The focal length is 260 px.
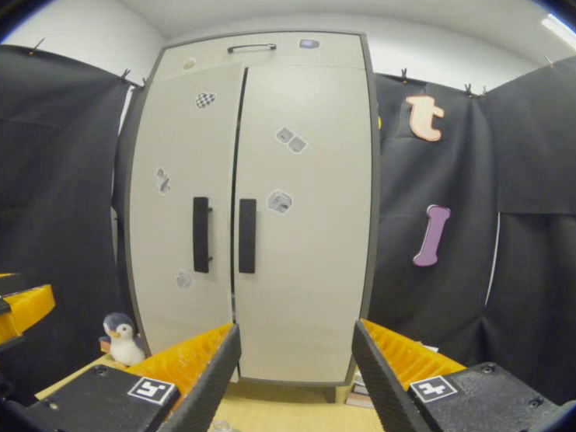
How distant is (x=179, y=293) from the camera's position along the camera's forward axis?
430 millimetres

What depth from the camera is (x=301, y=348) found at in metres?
0.433

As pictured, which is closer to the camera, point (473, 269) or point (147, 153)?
point (147, 153)

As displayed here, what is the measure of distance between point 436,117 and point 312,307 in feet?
3.659

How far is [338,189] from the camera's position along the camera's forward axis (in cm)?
42.8

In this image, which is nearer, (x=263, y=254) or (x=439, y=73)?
(x=263, y=254)

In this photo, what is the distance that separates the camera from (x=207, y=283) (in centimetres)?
42.8

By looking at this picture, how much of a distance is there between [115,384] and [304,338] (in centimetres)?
44.0

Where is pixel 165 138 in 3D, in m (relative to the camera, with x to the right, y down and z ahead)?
(-0.248, -0.181, 0.439)

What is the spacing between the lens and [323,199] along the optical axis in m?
0.428

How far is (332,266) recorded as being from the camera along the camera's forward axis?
43.2 cm

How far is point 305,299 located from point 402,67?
1.332 m

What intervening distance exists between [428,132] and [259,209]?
975 mm

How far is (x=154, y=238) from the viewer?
436mm

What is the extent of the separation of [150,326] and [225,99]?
0.562m

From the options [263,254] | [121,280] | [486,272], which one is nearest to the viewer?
[263,254]

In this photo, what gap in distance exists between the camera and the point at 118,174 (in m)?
1.067

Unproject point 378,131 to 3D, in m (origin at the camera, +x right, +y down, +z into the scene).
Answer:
(0.172, -0.186, 0.432)

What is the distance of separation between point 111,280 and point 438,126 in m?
1.838

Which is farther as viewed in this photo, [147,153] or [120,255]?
[120,255]

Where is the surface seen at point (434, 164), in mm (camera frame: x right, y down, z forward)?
(651, -271, 950)

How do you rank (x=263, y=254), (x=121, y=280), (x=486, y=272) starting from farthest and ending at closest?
1. (x=121, y=280)
2. (x=486, y=272)
3. (x=263, y=254)

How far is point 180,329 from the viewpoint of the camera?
429 mm
